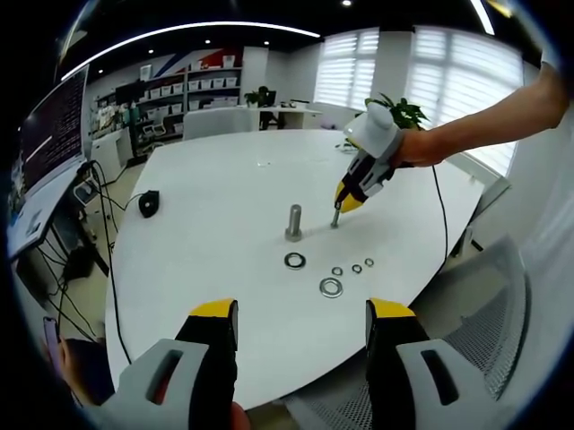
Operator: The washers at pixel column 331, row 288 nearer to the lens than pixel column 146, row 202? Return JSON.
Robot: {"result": true}
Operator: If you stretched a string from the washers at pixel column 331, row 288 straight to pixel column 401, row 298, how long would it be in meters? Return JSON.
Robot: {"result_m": 0.124}
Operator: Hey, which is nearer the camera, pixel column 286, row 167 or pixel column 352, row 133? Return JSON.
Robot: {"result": "pixel column 352, row 133"}
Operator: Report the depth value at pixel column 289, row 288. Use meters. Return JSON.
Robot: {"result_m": 0.271}
